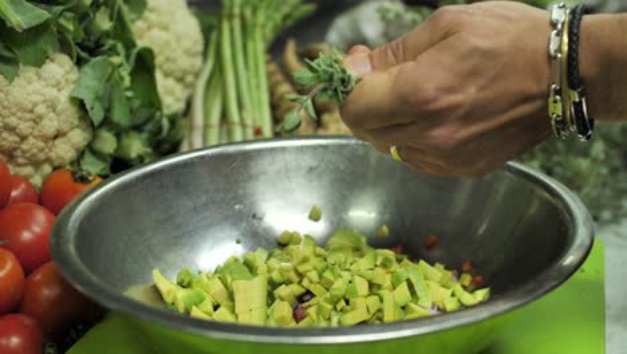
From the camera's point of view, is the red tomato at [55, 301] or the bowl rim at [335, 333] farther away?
The red tomato

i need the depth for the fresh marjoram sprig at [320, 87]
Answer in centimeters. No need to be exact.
75 cm

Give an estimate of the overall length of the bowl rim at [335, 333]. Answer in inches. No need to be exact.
10 in

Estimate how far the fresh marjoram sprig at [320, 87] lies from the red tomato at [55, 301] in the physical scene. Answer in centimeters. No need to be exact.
20 cm

